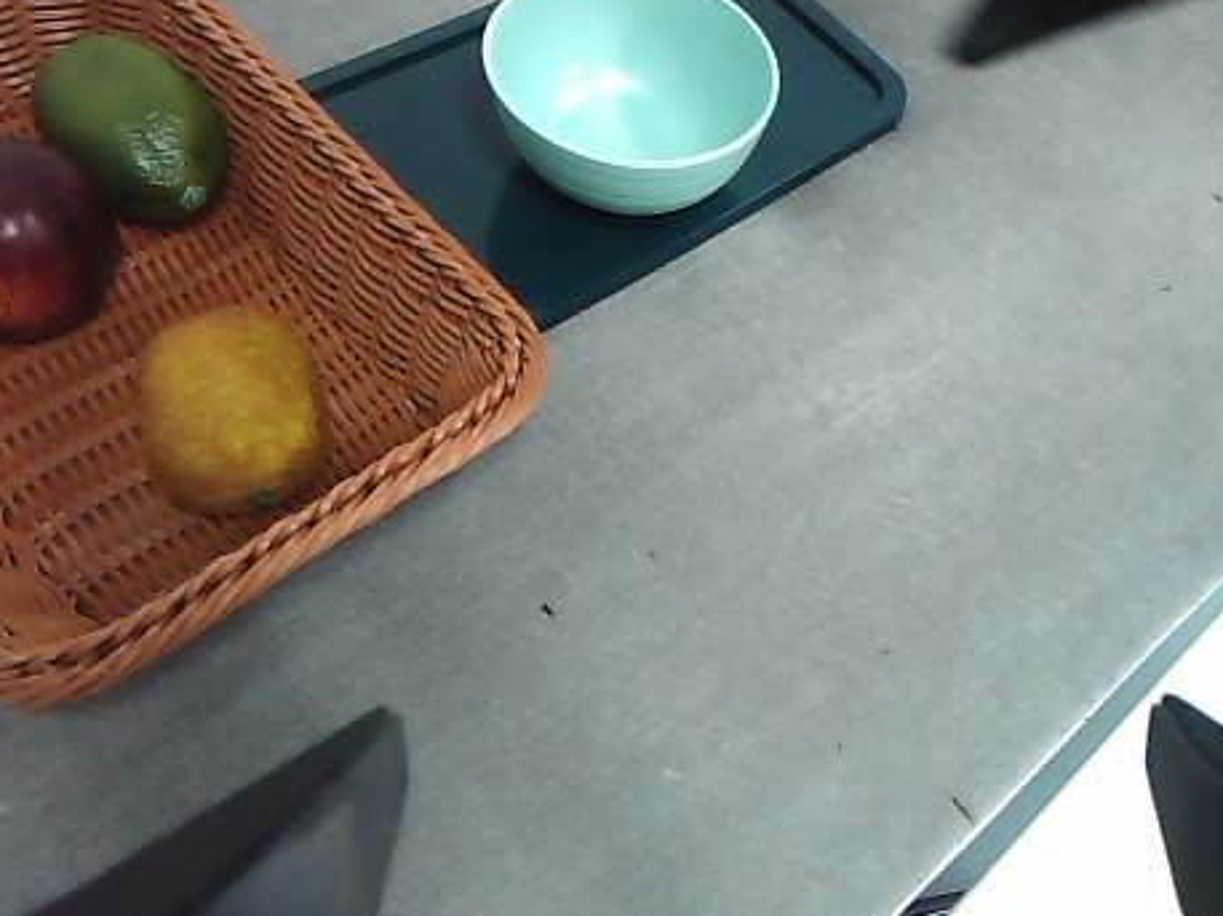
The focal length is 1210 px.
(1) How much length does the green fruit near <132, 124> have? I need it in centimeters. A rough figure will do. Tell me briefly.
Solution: Roughly 7 cm at its longest.
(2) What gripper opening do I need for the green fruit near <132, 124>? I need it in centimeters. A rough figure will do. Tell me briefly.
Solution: Maybe 5 cm.
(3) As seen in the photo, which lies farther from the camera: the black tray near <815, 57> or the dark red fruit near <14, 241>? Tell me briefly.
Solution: The black tray, by depth.
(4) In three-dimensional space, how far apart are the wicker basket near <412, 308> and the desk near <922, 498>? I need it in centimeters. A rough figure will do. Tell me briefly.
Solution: Around 20 cm.
